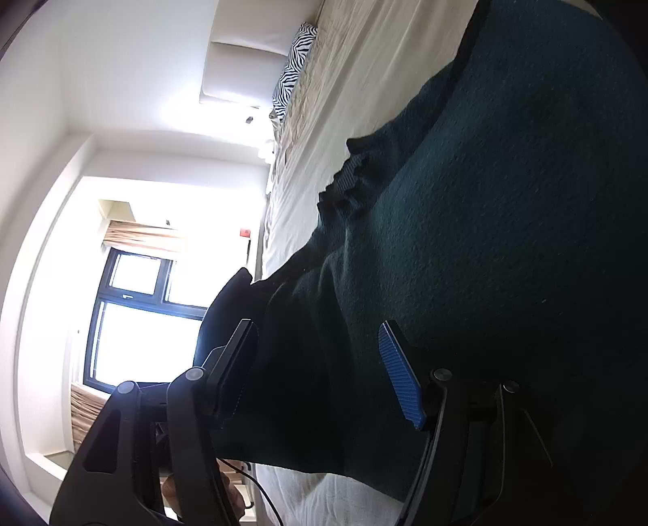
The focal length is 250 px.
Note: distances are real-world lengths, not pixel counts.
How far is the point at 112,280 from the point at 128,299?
0.355 metres

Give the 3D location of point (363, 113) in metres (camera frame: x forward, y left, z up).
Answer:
(0.285, -0.061, 0.192)

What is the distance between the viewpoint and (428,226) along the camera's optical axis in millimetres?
141

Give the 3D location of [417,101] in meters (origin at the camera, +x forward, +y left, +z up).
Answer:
(0.158, -0.080, 0.126)

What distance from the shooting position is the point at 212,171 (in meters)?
2.023

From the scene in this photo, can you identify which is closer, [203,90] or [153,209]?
[203,90]

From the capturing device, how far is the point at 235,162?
2131 mm

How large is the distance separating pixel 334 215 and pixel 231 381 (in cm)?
23.1

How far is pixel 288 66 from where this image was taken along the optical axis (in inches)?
41.64

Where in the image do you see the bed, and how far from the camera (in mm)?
[357,81], 316 mm

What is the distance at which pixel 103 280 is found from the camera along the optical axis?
2.186m

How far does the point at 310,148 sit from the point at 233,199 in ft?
5.834

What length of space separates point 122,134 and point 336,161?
2484mm

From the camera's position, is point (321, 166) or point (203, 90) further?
point (203, 90)

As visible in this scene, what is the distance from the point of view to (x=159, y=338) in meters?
2.261

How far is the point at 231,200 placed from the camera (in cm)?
214.1

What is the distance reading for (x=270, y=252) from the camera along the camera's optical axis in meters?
0.831

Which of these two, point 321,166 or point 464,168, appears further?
point 321,166
